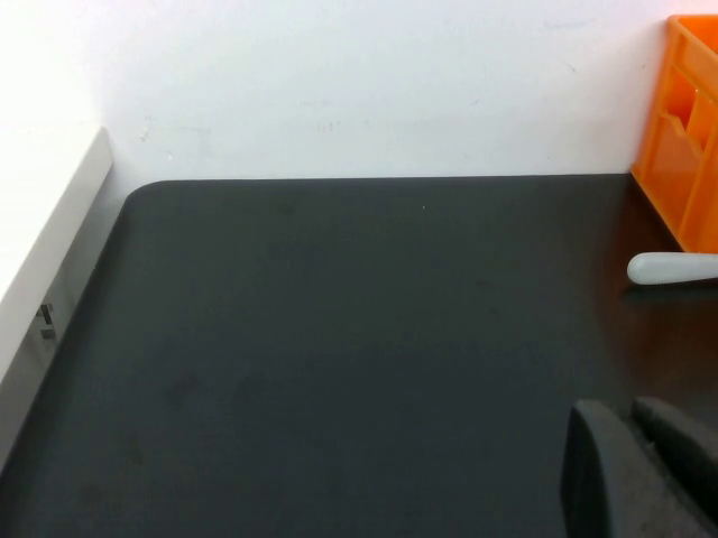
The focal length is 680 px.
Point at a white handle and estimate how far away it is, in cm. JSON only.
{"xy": [649, 268], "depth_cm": 44.6}
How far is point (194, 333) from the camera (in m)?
0.419
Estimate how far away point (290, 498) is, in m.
0.328
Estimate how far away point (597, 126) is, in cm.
54.7
